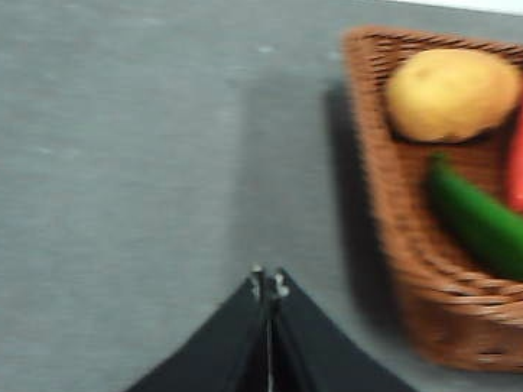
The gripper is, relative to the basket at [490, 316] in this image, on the left.
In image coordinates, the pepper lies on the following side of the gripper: right.
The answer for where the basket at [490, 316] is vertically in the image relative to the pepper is down.
